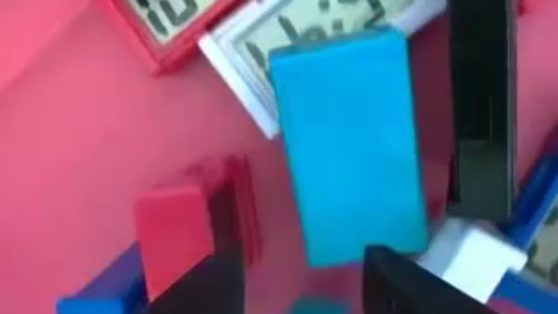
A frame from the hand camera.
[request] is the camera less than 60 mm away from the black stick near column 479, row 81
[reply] no
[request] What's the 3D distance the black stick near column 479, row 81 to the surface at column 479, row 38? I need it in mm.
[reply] About 10 mm.
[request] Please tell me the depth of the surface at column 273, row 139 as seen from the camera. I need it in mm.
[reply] Depth: 181 mm.
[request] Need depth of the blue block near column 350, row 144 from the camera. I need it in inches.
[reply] Roughly 5.8 in.
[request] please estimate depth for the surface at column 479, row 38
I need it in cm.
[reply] Somewhere near 13.7 cm.
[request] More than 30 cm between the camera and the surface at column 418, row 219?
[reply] no
